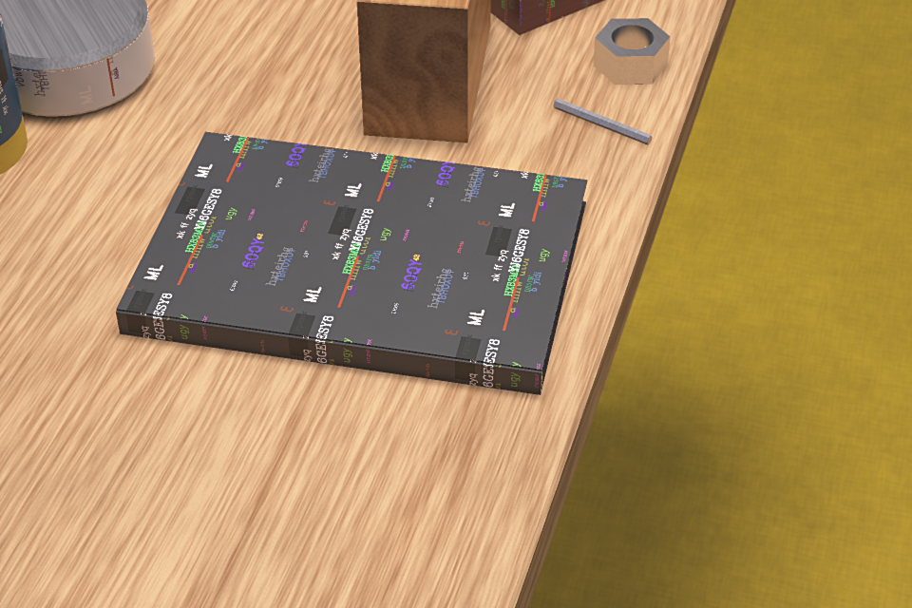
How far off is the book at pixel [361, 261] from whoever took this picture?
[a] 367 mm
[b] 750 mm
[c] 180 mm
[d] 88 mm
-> [b]
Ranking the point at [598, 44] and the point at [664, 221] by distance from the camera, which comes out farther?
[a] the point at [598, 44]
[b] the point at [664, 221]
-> [b]
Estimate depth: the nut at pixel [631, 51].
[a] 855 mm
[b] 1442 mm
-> [a]
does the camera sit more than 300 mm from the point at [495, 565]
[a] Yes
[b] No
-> [a]
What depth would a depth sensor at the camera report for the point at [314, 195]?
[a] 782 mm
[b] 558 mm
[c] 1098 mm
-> [a]
